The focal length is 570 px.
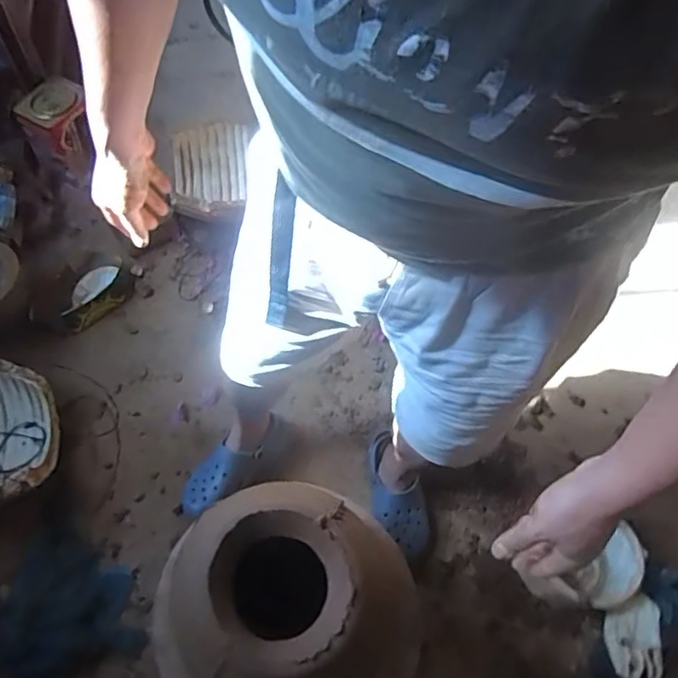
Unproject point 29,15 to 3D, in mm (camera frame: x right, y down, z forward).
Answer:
(-803, -837, 1424)

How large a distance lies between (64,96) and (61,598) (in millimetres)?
1263

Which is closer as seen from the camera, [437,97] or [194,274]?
[437,97]

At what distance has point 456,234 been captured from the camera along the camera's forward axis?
38.9 centimetres

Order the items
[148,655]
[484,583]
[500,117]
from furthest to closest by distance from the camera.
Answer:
[484,583] → [148,655] → [500,117]

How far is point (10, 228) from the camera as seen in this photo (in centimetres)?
141.4

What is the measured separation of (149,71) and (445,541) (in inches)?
39.60

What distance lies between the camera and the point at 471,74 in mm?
216

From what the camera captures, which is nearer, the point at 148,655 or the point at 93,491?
the point at 148,655

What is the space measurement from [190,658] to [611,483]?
501mm

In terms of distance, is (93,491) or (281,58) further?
(93,491)

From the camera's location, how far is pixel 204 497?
108.5cm

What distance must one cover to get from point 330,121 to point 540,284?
30.7 cm

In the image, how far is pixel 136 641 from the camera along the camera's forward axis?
104.3 cm

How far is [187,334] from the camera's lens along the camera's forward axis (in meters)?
1.38

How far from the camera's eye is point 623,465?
476 mm

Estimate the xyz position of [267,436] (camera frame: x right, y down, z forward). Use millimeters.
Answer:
(-150, 203, 1164)

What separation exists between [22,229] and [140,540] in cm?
88.0

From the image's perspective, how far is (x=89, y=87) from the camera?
0.53m

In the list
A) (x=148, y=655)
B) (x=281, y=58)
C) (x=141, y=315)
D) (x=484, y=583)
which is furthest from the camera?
(x=141, y=315)

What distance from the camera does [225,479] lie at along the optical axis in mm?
1101

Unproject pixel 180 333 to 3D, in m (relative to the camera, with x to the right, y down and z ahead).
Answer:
(-0.397, -0.013, 1.384)

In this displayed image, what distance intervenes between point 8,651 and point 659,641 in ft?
3.78
